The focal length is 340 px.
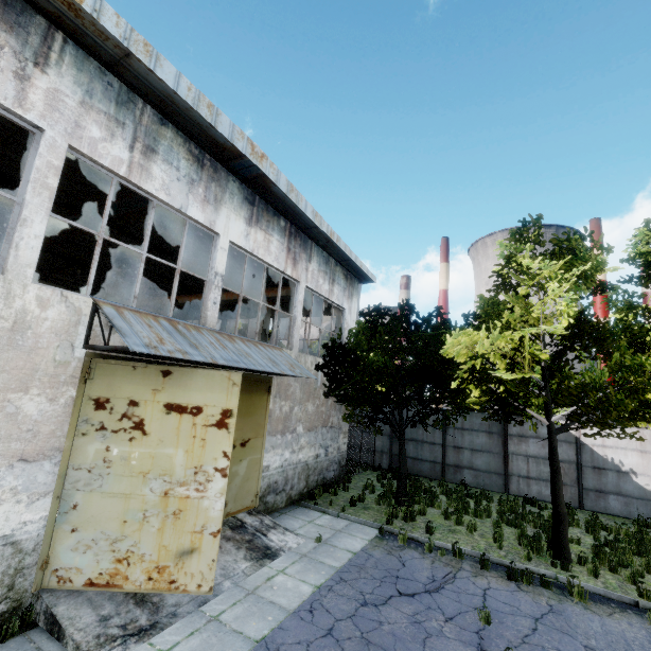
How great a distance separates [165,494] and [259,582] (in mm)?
3002

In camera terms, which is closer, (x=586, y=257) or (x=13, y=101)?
(x=13, y=101)

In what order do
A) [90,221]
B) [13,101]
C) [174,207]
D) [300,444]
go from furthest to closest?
[90,221] → [300,444] → [174,207] → [13,101]

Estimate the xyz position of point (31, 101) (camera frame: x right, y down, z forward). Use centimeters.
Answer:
(-492, -375, 559)

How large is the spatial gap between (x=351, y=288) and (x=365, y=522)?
1009cm

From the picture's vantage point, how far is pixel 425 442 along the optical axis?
1866 centimetres

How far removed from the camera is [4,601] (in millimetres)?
5229

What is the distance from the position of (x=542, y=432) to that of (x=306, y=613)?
48.2 feet

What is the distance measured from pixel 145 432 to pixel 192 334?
2.29 m

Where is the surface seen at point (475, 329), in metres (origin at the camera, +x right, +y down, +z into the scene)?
(9.85, 0.24, 22.46)

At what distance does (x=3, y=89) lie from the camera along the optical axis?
208 inches

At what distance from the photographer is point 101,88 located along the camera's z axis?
21.6 feet

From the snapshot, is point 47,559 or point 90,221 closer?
point 47,559

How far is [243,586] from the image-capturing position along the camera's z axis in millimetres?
6953

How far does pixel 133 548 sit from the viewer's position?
19.2ft

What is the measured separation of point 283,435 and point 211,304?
212 inches

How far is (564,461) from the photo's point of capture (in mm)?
15770

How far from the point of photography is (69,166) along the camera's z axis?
10.3 meters

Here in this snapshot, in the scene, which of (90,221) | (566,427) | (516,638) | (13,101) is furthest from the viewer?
(90,221)

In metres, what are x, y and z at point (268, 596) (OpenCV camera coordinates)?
(-1.13, 5.36, 6.72)

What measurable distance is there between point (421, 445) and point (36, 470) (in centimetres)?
1709

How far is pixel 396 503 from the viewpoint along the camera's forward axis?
12683 mm

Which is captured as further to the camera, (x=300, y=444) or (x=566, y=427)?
(x=300, y=444)
